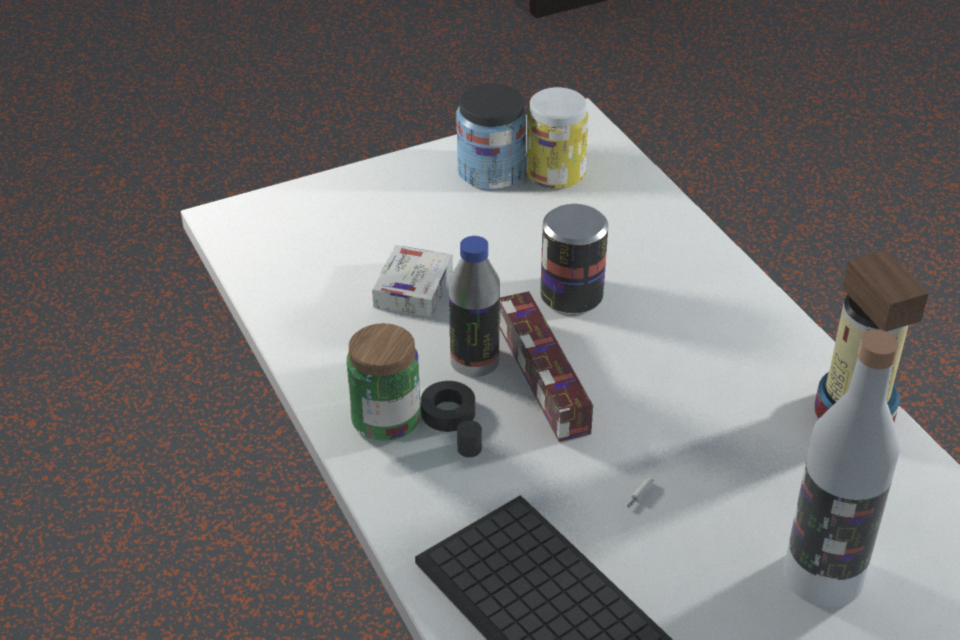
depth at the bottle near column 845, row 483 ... 1.26 m
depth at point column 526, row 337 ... 1.59 m
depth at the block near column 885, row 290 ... 1.42 m
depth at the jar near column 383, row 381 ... 1.47 m
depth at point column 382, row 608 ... 2.19 m
